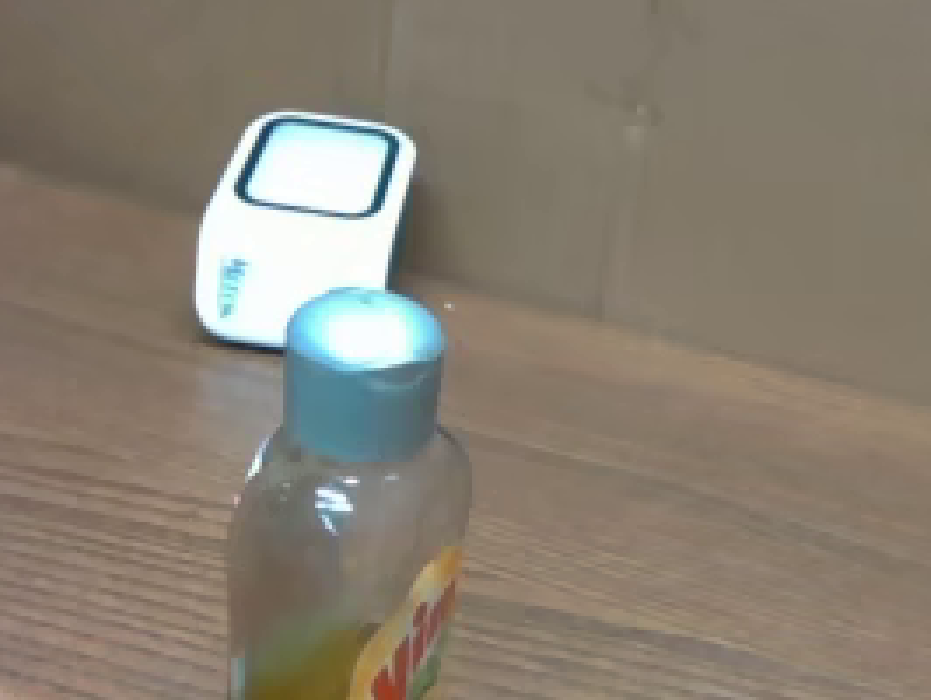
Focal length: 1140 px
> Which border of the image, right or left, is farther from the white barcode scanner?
Right
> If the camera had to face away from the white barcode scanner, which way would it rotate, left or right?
Right
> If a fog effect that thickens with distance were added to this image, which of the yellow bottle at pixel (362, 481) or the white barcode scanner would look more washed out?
The white barcode scanner
